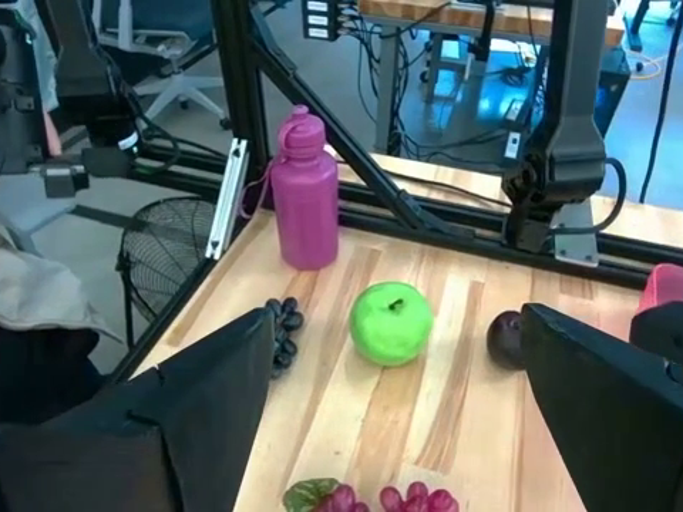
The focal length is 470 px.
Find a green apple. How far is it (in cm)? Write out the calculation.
Location: (392, 310)
Edge pixels: (377, 363), (403, 283)
Size in pixels = √((403 - 377)² + (363 - 283)²) = 84 px
Real size ≈ 8.0 cm
Distance = focal length × real size / size in pixels = 470 × 8.0 / 84 = 44.8 cm
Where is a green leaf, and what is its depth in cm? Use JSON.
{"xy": [310, 491], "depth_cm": 34.4}
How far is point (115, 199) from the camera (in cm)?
197.1
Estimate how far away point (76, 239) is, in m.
1.78
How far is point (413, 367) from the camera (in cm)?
46.7
